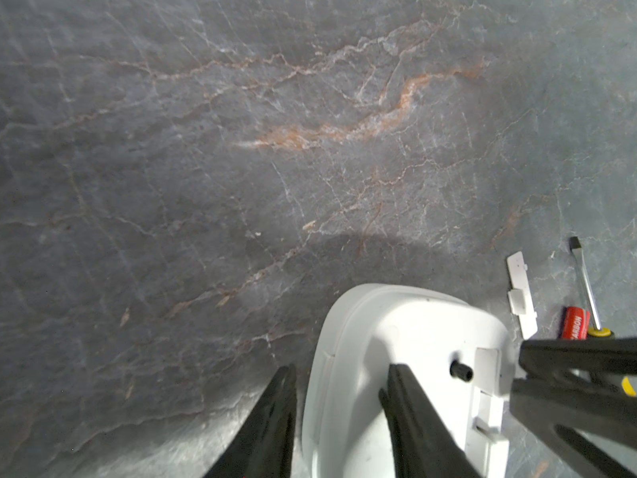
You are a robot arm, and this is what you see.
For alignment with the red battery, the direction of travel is right.
